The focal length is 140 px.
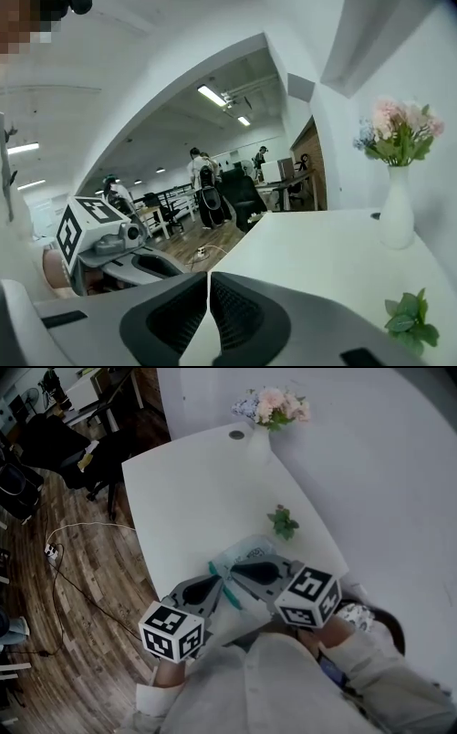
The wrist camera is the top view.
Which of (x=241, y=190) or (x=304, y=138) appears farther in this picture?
(x=304, y=138)

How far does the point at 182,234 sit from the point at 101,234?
119.12 inches

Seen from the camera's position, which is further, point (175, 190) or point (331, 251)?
point (175, 190)

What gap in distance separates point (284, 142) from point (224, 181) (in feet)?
10.887

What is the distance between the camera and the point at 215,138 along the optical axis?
493.7 cm

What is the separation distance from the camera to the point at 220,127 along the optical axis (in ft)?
15.916

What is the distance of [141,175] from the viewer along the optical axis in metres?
4.086

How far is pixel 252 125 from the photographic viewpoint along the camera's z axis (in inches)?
175.50

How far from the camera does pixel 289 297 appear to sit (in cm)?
5.8

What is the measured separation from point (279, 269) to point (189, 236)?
257.7cm

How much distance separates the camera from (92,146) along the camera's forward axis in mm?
2196

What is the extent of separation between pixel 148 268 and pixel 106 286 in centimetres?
5.7

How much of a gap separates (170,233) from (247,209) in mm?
2449

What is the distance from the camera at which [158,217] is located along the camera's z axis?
115.91 inches

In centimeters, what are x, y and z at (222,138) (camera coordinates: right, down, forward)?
(-17.5, -153.8, 483.0)

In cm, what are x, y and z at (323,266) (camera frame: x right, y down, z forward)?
(23.9, 19.1, 27.1)

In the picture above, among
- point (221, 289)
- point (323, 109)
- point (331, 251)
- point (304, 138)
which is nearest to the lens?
point (221, 289)

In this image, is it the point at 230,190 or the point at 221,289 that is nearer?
the point at 221,289

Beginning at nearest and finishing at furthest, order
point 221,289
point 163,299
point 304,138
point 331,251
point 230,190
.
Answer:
point 163,299 < point 221,289 < point 331,251 < point 230,190 < point 304,138

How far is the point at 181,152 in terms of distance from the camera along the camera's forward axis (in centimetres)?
477.8

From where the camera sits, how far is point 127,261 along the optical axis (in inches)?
4.45

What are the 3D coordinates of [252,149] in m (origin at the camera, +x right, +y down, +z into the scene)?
(0.804, -1.102, 4.531)

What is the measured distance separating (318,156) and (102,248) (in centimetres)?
256.6
